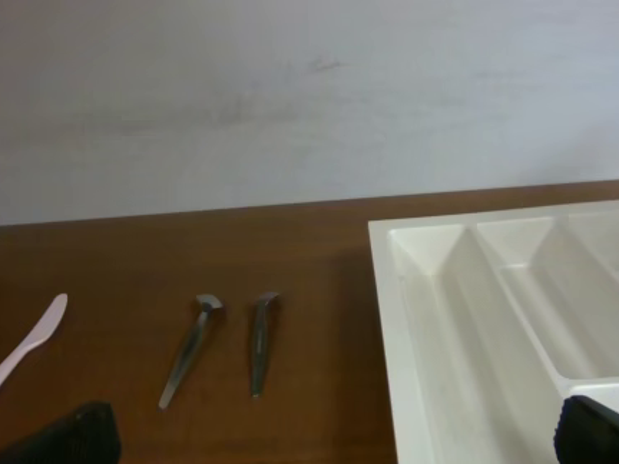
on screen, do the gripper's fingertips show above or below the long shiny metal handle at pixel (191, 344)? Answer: below
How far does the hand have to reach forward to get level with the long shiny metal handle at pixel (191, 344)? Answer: 0.245 metres
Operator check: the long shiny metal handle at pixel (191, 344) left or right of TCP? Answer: left
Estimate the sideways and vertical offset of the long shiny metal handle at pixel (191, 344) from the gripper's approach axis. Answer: left 0.125 metres, then down 0.162 metres
